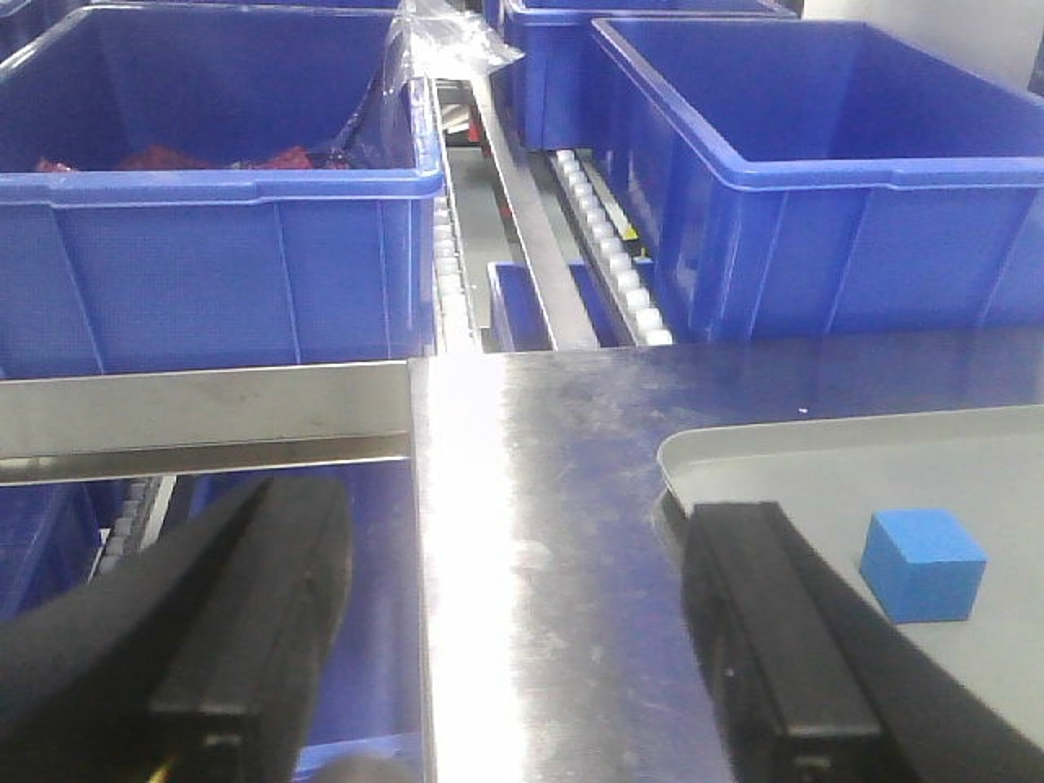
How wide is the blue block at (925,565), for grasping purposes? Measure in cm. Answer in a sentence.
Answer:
Edge to edge, the blue block at (925,565) spans 5.3 centimeters.
